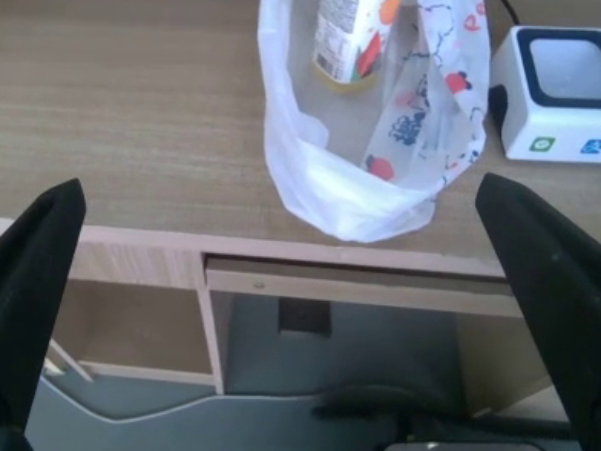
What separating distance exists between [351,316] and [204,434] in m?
0.400

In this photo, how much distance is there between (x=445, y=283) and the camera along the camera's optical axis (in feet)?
1.711

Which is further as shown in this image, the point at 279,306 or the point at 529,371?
the point at 279,306

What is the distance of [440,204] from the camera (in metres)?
0.461

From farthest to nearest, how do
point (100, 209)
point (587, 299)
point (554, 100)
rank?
1. point (554, 100)
2. point (100, 209)
3. point (587, 299)

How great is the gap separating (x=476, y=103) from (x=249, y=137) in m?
0.196

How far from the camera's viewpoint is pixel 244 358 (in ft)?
3.498

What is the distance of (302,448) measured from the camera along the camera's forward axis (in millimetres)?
990

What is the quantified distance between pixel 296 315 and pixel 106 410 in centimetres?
44.0

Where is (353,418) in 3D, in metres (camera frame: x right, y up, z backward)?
(0.101, -0.381, -1.033)

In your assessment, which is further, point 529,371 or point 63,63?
point 529,371

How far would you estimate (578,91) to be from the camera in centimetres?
46.8

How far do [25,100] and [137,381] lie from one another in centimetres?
70.6

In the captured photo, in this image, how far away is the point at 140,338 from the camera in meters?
0.944

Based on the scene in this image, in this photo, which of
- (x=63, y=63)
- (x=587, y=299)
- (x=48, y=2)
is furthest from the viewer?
(x=48, y=2)

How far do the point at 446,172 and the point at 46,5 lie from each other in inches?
18.97

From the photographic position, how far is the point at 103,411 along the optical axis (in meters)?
0.976

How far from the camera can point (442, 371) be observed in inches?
43.66

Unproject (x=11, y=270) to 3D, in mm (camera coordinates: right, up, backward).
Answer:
(-56, -9, -92)

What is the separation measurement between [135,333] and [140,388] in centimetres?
14.1

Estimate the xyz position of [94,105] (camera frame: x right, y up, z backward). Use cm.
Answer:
(-20.3, 11.8, -47.7)

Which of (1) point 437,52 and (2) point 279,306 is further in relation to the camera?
(2) point 279,306

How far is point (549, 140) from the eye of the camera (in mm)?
474
